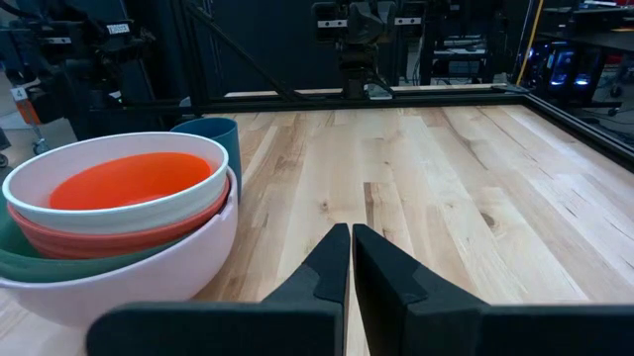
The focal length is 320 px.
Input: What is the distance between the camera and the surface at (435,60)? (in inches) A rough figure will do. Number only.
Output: 104
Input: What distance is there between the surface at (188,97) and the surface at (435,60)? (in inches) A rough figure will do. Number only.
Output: 93
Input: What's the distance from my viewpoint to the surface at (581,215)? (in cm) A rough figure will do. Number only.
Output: 36
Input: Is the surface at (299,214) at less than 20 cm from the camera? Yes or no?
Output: no
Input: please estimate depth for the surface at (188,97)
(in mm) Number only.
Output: 798
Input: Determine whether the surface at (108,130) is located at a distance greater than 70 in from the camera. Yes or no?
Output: no
